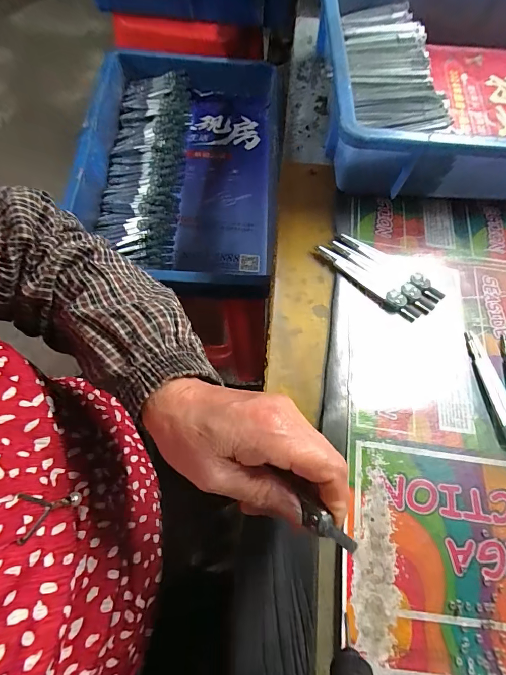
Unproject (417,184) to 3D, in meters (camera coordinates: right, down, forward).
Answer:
(0.159, -0.149, 0.345)

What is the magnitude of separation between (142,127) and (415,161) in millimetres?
448

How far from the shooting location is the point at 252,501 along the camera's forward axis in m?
0.194

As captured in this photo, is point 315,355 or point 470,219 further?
point 470,219

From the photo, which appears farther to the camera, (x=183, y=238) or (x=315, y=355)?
(x=183, y=238)

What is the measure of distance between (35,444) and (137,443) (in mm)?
150

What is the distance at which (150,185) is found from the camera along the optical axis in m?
0.517

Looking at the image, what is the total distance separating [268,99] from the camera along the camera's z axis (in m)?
0.621

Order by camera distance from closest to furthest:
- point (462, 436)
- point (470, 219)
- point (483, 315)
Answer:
point (462, 436) → point (483, 315) → point (470, 219)

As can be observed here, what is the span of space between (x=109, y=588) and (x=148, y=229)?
39.2 centimetres

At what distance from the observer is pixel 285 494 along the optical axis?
0.195m

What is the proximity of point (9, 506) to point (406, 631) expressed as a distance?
0.259 m

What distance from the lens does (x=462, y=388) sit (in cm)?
29.6

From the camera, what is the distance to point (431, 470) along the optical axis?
10.56 inches

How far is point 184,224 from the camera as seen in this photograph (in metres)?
0.545

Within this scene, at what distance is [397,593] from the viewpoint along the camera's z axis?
0.237m

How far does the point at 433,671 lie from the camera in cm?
22.4

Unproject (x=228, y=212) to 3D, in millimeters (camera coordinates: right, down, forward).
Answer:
(-40, -200, 566)

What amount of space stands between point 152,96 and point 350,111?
0.442 m

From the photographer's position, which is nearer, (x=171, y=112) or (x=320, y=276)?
(x=320, y=276)

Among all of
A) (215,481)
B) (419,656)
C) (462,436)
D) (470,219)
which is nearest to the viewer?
(215,481)

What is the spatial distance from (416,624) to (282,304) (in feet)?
0.809

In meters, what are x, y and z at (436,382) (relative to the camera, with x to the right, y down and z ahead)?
(0.154, 0.038, 0.297)
